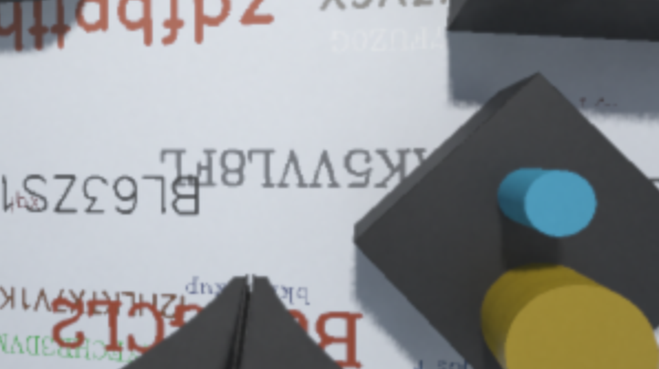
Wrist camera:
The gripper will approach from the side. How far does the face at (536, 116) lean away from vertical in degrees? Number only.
90

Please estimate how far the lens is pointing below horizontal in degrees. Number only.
85

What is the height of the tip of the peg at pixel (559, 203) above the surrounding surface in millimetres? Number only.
27

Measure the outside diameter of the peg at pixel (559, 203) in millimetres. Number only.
19

